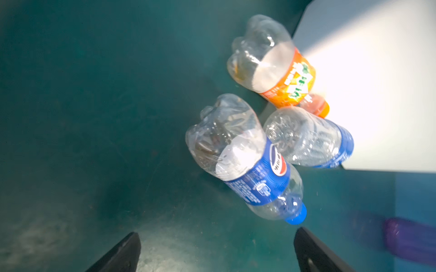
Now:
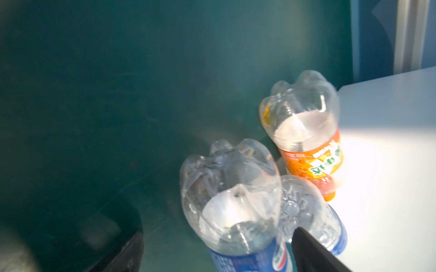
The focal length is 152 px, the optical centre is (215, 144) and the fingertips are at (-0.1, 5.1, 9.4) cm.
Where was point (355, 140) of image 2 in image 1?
[322, 52]
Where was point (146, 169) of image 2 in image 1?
[164, 151]
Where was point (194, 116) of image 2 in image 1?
[180, 100]
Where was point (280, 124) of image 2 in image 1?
[253, 74]
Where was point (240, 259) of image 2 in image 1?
[247, 175]
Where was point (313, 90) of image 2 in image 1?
[257, 32]
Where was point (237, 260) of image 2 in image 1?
[245, 177]
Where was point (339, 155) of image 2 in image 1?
[308, 72]
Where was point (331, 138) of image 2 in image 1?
[292, 62]
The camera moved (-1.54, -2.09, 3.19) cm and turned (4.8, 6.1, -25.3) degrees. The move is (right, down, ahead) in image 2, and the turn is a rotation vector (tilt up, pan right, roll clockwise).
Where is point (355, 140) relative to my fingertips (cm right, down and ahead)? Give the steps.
In image 1: (322, 52)
Lens distortion: small
Corrected for the turn = (322, 52) rotated by (-4.8, -6.1, 25.3) degrees = (320, 119)
Shift in x = 320 - 355 = -35 px
Pixels from centre = 320 - 215 = 105 px
Depth = (focal length * move right - pixels from centre * move ahead) / shift = (152 * (-1.54) - 105 * 3.19) / (-35) = (-234.08 - 334.95) / (-35) = -569.03 / (-35) = 16.3 cm
Right of the camera = (x - centre x) * depth / focal length = (355 - 215) * 16.3 / 152 = 15.0 cm
Down from the camera = (y - centre y) * depth / focal length = (140 - 144) * 16.3 / 152 = -0.4 cm
Offset = (right, down, depth) - fingertips = (15.0, -0.4, 16.3) - (-0.1, 5.1, 9.4) = (15.1, -5.5, 6.9) cm
Between the fingers? no
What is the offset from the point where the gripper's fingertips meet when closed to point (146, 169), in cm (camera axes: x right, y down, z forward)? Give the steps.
In image 1: (164, 151)
Lens distortion: small
Corrected for the turn = (164, 151) rotated by (-4.8, -6.1, 25.3) degrees = (145, 137)
Shift in y = 137 - 169 = -32 px
Pixels from centre = 137 - 144 = -7 px
Depth = (focal length * move down - pixels from centre * move ahead) / shift = (152 * (-2.09) - (-7) * 3.19) / (-32) = (-317.68 - (-22.33)) / (-32) = -295.35 / (-32) = 9.2 cm
Right of the camera = (x - centre x) * depth / focal length = (146 - 215) * 9.2 / 152 = -4.2 cm
Down from the camera = (y - centre y) * depth / focal length = (169 - 144) * 9.2 / 152 = 1.5 cm
Offset = (right, down, depth) - fingertips = (-4.2, 1.5, 9.2) - (-0.1, 5.1, 9.4) = (-4.1, -3.6, -0.2) cm
Between the fingers? no
